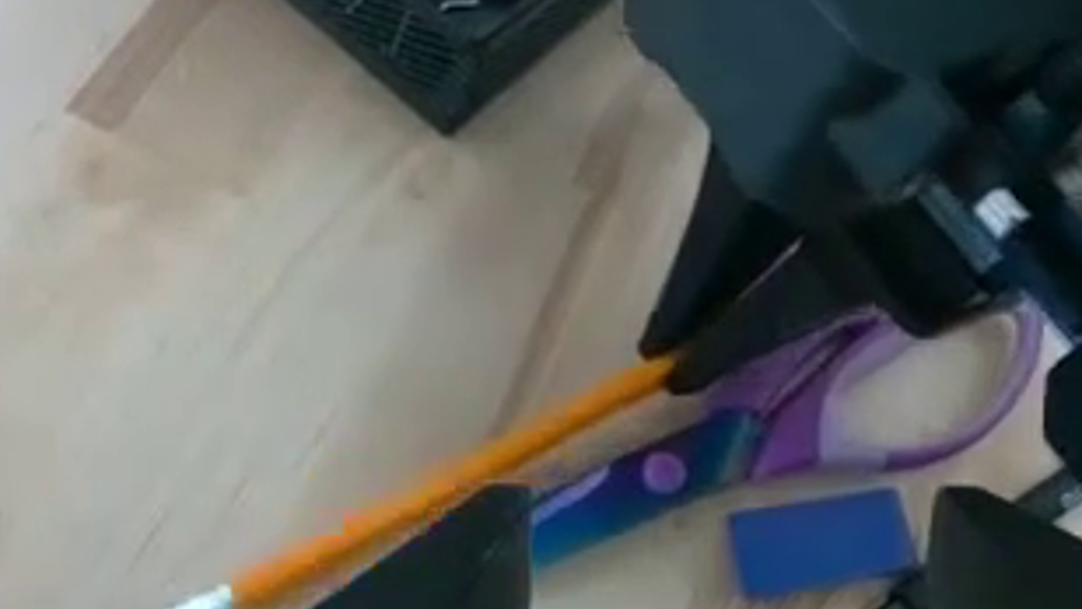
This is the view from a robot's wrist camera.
Input: I need the width of the small blue rectangular eraser.
Output: 0.8 inches
Input: Estimate the real-world distance between the small blue rectangular eraser at pixel (817, 544) and the purple-handled scissors at pixel (852, 390).
Output: 1.8 inches
